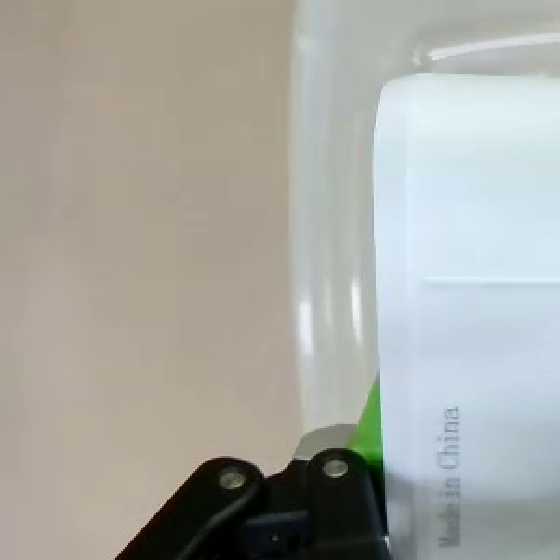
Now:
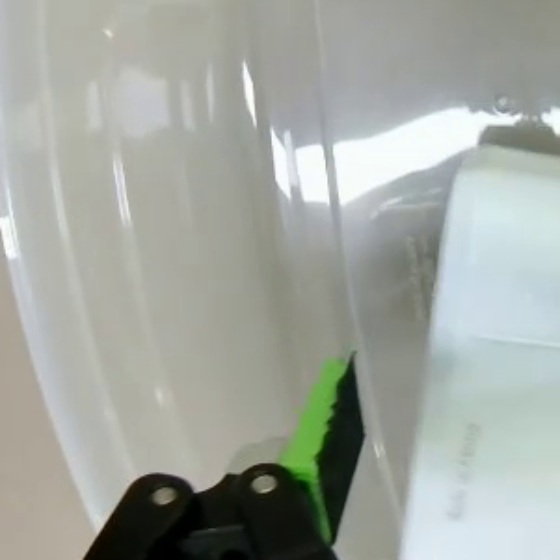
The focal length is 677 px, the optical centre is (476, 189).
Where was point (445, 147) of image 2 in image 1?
hidden
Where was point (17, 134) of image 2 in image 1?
[305, 182]
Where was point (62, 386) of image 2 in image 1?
[309, 351]
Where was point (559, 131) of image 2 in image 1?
out of view
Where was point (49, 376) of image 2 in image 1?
[302, 343]
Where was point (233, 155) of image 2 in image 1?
hidden
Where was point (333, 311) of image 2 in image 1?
hidden
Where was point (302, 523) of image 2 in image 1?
on the gripper
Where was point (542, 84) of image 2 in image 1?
out of view
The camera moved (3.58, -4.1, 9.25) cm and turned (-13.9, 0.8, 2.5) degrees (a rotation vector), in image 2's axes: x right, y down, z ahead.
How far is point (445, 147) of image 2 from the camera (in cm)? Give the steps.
Same point in image 1: hidden, so can't triangulate
Depth by eye ≈ 21.5 cm
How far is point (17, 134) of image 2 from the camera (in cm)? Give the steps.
Same point in image 1: (305, 182)
Lens distortion: too large to triangulate
Depth by eye ≈ 12.0 cm
